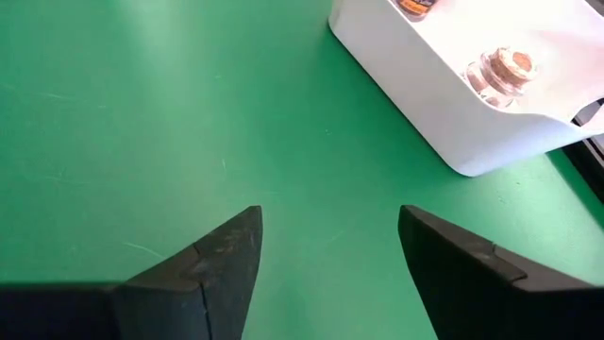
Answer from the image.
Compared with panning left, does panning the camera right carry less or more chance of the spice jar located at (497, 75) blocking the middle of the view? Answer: More
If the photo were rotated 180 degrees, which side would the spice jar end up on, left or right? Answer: Left
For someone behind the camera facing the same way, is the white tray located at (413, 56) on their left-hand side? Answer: No
